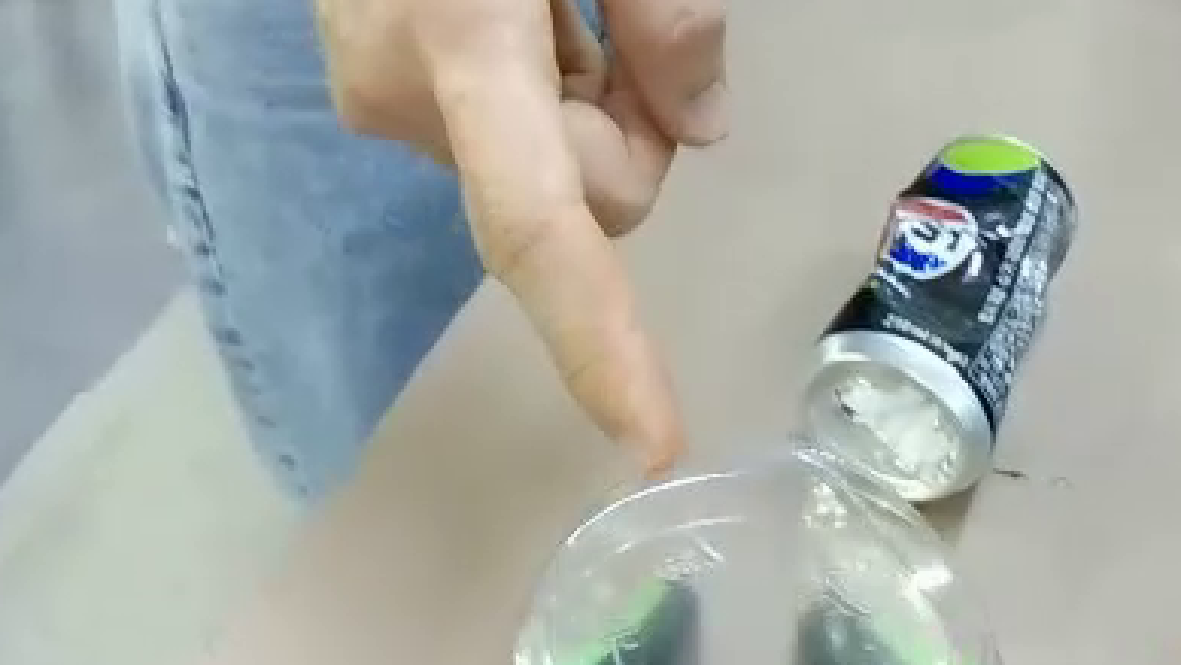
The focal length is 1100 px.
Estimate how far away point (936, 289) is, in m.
0.294
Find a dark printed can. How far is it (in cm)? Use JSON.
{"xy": [915, 365], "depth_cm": 27.6}
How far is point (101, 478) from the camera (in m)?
1.481
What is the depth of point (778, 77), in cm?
49.3
